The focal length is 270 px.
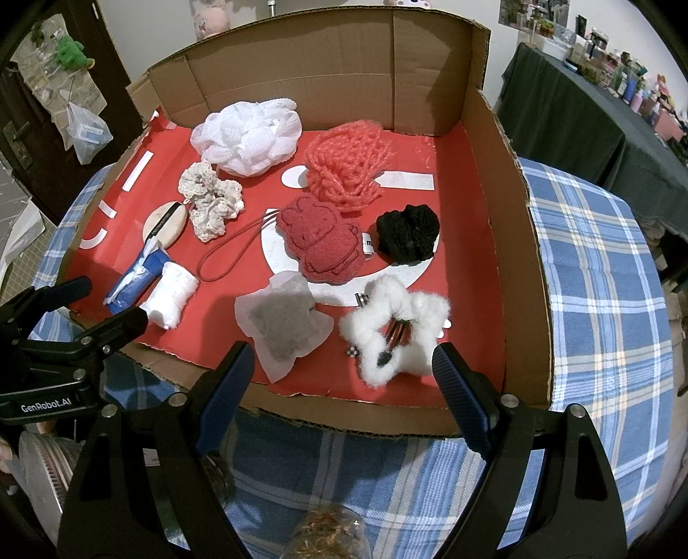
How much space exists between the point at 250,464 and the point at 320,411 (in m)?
0.07

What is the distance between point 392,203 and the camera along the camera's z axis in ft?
0.67

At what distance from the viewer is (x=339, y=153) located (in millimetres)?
170

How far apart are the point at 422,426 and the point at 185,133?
1.222 feet

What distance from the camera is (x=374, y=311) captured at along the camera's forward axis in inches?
5.88

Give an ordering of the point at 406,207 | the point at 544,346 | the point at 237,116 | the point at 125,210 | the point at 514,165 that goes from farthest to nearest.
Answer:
the point at 125,210 > the point at 237,116 > the point at 406,207 > the point at 514,165 > the point at 544,346

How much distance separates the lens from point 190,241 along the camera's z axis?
20.6 cm

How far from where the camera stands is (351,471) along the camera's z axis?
0.12 m

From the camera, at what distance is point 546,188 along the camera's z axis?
204 mm

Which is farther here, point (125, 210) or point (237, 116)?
point (125, 210)

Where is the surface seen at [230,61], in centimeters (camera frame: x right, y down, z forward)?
(-11.2, -21.4, 18.5)

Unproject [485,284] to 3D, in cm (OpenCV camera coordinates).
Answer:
(8.5, 0.6, 14.0)

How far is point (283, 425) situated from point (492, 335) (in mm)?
127

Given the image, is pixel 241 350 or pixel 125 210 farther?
pixel 125 210

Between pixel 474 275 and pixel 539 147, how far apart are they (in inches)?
31.69

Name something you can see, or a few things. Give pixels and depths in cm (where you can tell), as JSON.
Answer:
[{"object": "dark table", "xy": [572, 111]}, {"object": "blue plaid tablecloth", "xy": [602, 278]}, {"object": "red rabbit sponge", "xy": [322, 238], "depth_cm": 15.7}, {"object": "jar", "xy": [329, 532]}, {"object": "black scrunchie", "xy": [409, 232], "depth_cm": 15.8}, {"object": "white fluffy star clip", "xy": [394, 329], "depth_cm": 14.7}]

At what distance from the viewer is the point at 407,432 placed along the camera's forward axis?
9.5 centimetres

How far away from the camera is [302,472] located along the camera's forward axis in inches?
4.80
